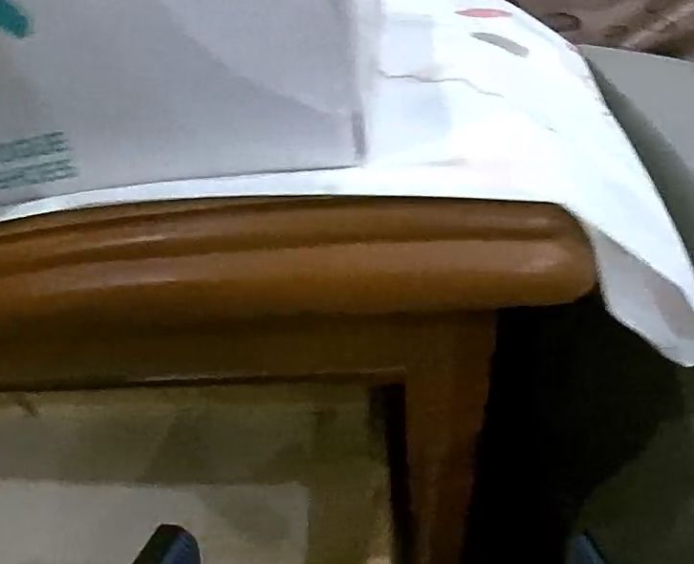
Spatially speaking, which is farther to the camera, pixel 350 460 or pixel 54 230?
pixel 350 460

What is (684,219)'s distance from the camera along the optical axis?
0.734 feet

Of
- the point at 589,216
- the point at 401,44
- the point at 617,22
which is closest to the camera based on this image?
the point at 589,216

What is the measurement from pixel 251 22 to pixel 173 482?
0.287 meters

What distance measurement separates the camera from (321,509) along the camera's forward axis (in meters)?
0.314

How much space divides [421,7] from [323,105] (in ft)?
0.830

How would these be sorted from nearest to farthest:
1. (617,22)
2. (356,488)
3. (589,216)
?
1. (589,216)
2. (356,488)
3. (617,22)

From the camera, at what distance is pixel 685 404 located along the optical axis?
8.86 inches

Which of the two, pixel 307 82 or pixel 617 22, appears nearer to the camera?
pixel 307 82

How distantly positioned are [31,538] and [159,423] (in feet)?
0.387

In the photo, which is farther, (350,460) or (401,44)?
(350,460)

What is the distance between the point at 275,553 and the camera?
29.4 cm

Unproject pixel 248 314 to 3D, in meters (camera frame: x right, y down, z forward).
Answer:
(-0.026, 0.008, 0.152)

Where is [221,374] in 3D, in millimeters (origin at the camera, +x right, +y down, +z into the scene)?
(-46, 33, 210)

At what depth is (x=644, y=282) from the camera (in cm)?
15.1

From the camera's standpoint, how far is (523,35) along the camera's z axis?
11.77 inches

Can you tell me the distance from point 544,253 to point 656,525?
0.192 meters

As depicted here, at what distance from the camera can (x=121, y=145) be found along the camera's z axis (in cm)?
15.2

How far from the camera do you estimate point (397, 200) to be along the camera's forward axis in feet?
0.473

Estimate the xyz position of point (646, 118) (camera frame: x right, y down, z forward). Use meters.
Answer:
(0.157, -0.093, 0.278)

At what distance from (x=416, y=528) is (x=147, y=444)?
0.189 m

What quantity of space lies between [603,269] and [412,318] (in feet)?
0.216

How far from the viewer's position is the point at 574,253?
14.5cm
